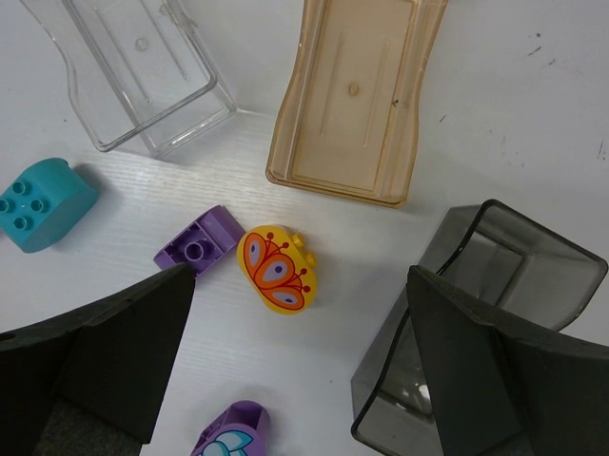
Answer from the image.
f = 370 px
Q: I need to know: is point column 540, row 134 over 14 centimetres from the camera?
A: yes
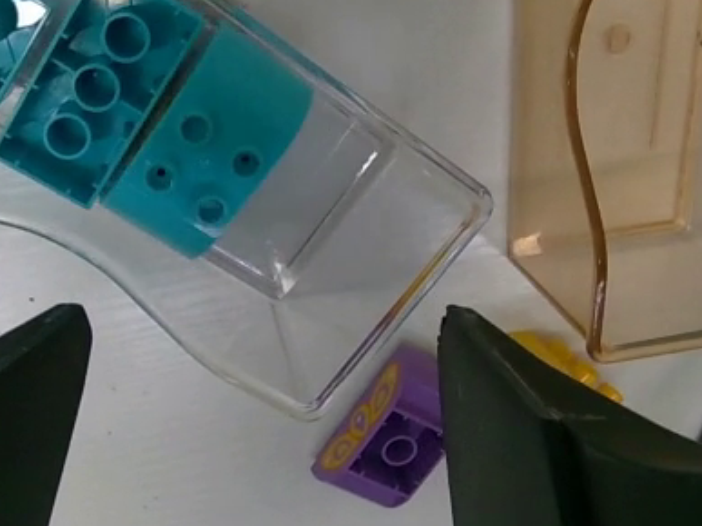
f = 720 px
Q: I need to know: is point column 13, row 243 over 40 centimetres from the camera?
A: no
